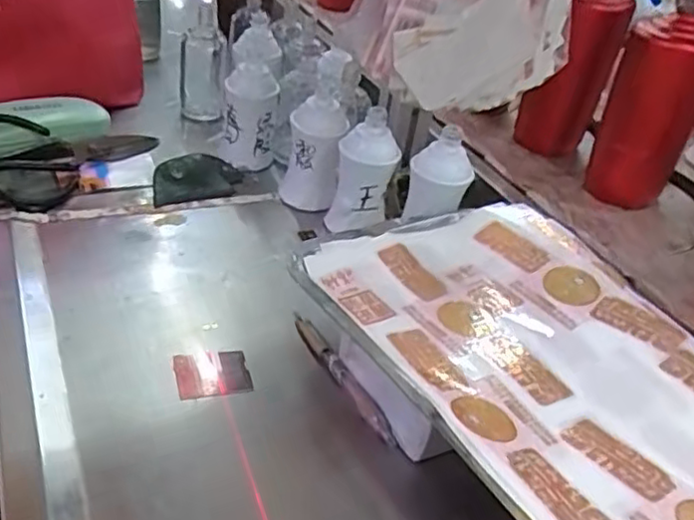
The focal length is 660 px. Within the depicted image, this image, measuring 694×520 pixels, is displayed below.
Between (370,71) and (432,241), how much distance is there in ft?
0.48

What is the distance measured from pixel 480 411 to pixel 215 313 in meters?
0.23

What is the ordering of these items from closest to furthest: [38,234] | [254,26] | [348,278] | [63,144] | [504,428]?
1. [504,428]
2. [348,278]
3. [38,234]
4. [63,144]
5. [254,26]

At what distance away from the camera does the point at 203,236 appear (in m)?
0.60

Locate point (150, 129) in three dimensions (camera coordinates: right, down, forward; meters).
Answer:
(-0.227, -0.150, 0.756)

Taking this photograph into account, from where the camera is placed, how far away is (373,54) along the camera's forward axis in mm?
538

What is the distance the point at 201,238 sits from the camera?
1.947ft

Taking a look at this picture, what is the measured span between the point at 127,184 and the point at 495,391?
0.41 m

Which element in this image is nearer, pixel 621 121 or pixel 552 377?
pixel 552 377

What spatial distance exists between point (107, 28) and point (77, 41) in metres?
0.04

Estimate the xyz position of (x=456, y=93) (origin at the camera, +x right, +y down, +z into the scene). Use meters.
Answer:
(0.090, -0.137, 0.566)

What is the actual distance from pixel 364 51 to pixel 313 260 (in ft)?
0.57

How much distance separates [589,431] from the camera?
1.298ft

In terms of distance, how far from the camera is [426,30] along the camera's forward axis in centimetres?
51.2

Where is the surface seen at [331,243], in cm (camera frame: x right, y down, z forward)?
(-1.3, -1.2, 50.6)

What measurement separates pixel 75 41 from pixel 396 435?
59.1 cm

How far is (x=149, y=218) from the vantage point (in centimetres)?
60.8

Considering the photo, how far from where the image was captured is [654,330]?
1.551ft

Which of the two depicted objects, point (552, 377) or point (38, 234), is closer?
point (552, 377)

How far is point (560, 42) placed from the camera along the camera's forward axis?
57.5 centimetres

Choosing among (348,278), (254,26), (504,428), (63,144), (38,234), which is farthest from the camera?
(254,26)

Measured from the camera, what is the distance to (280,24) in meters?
0.81

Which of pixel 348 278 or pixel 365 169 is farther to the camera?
pixel 365 169
